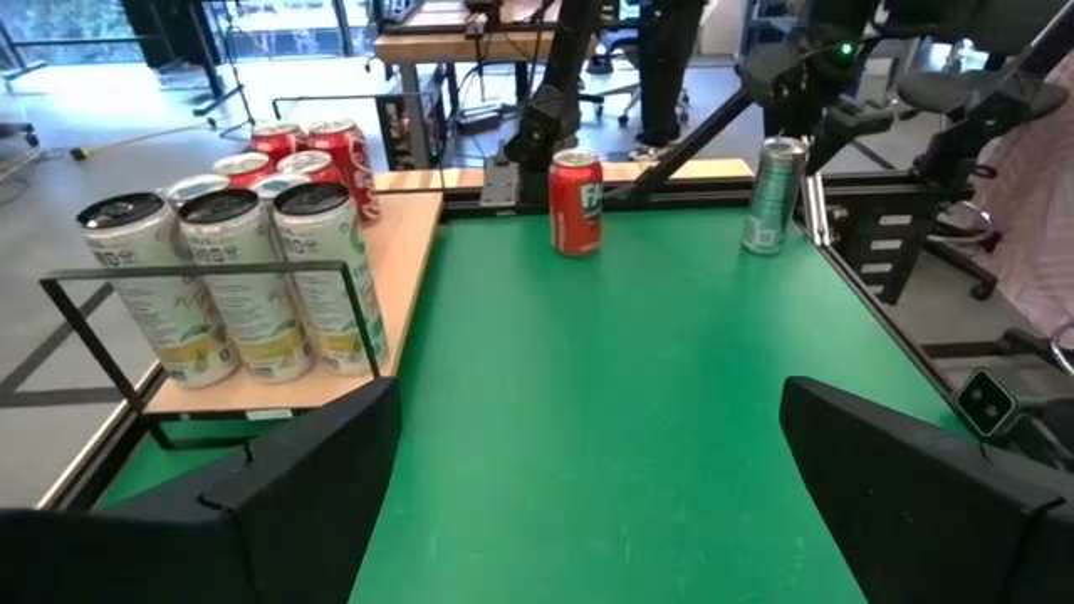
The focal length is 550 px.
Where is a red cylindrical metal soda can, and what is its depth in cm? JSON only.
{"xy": [576, 175], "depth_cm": 63.6}
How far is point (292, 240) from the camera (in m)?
0.387
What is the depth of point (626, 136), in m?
3.147
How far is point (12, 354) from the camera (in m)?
1.646
